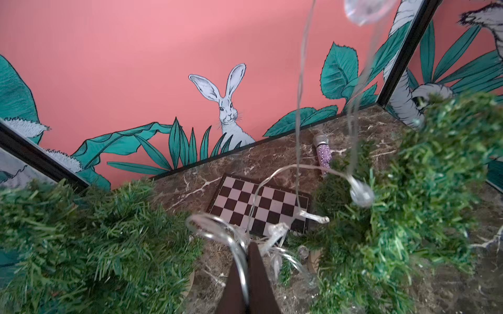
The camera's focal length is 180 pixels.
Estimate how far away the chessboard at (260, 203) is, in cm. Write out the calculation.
Real size ≈ 13.7 cm
Endpoints: (253, 233), (265, 184)
Size in the image = √((265 - 253)² + (233 - 184)²) = 50 px
Depth = focal length × real size / size in the image = 180 × 13.7 / 50 = 49.3 cm
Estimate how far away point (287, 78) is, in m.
0.590
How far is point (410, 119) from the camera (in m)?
0.699
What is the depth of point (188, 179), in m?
0.623
